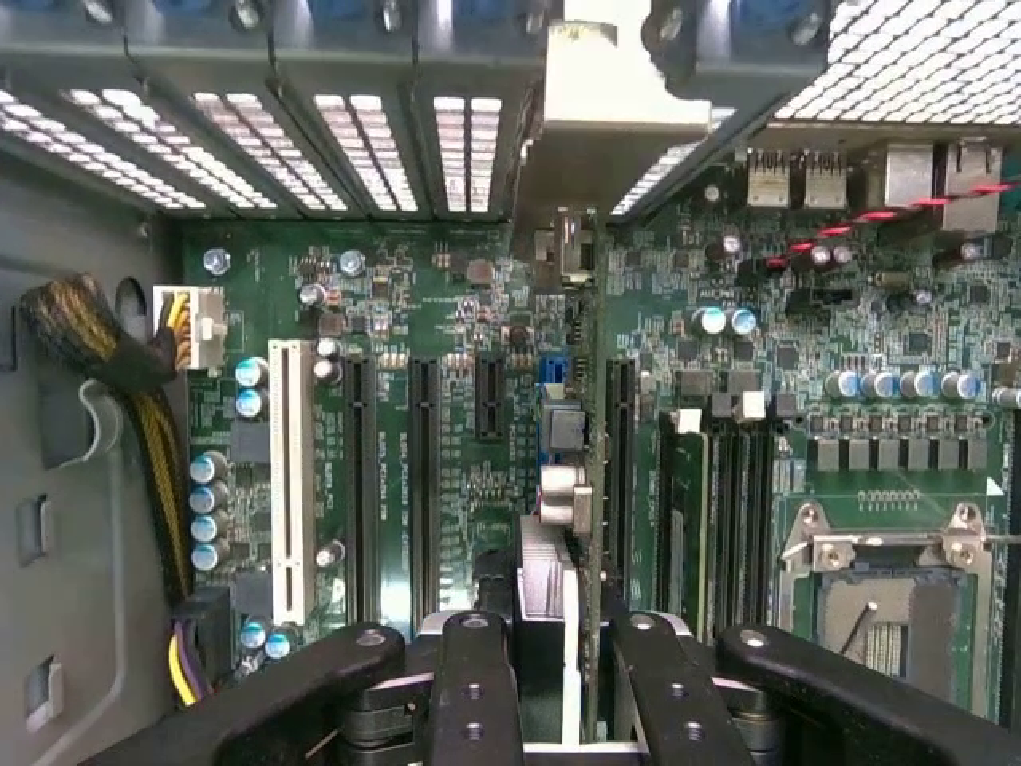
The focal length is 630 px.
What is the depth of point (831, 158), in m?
0.189
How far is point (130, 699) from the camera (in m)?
0.176
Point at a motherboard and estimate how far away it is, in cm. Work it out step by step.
Pixel: (806, 414)
Edges: (189, 419), (1006, 464)
Size in pixels = √((1006 − 189)² + (464 − 419)²) = 818 px
Physical size ≈ 27.3 cm
Depth = focal length × physical size ÷ size in pixels = 630 × 27.3 ÷ 818 = 21.0 cm
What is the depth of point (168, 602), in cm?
19.7
